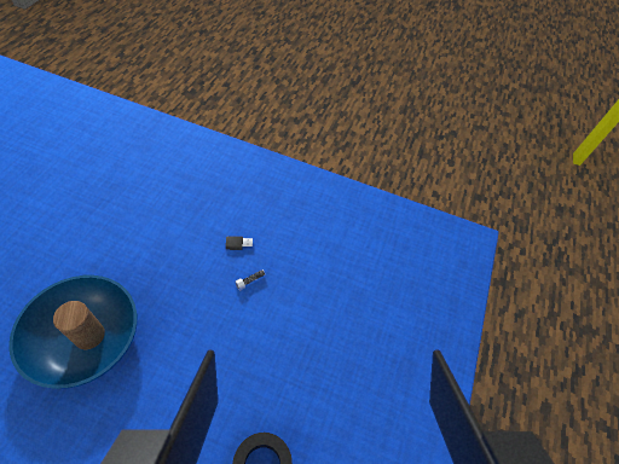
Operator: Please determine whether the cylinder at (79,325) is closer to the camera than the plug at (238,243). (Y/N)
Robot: Y
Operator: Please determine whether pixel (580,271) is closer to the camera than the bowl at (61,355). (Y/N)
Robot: N
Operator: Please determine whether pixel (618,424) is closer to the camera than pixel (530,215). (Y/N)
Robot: Y
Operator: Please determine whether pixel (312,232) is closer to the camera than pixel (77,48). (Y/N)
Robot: Y
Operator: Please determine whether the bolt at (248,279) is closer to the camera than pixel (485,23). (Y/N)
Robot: Y
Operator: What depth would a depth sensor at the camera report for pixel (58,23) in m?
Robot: about 2.04 metres
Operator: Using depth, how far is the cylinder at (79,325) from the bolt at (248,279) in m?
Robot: about 0.17 metres
